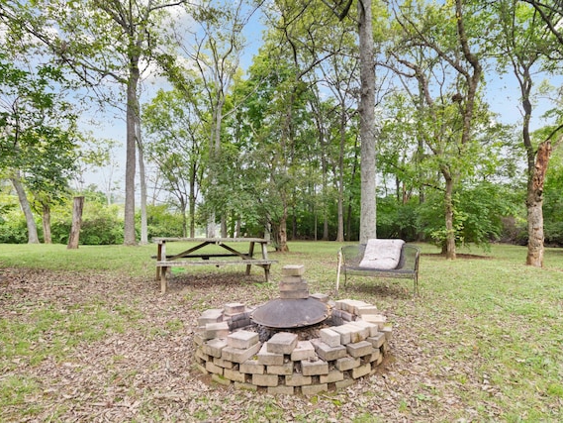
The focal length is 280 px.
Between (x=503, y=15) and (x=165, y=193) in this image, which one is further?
(x=165, y=193)

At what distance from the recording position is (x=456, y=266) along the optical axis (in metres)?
6.93

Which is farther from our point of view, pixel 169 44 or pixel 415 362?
pixel 169 44

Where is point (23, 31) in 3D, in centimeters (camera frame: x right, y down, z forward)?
(-470, -328, 529)

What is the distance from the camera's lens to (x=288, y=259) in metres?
8.59

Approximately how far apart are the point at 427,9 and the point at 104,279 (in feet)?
35.4

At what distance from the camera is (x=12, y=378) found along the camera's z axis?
84.6 inches

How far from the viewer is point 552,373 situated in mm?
2080

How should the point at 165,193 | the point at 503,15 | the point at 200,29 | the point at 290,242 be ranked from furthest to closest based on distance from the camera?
the point at 165,193
the point at 290,242
the point at 200,29
the point at 503,15

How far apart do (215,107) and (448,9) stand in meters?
10.8

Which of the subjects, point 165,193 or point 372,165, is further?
point 165,193

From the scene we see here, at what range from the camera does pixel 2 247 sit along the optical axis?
1106cm

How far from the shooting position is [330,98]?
61.8 ft

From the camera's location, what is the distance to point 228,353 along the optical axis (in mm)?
2021

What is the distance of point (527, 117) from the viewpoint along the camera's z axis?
30.7ft

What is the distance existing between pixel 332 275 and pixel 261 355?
3892 millimetres

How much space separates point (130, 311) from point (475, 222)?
993 centimetres

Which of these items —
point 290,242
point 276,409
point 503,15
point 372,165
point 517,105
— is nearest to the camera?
point 276,409

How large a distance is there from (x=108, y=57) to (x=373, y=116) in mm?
5591

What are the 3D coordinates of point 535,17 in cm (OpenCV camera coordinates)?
(753, -574, 824)

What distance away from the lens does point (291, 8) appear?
8893 mm

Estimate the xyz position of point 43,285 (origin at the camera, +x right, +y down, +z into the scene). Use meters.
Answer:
(-3.53, 1.10, 4.30)

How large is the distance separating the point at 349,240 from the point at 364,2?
14213 mm
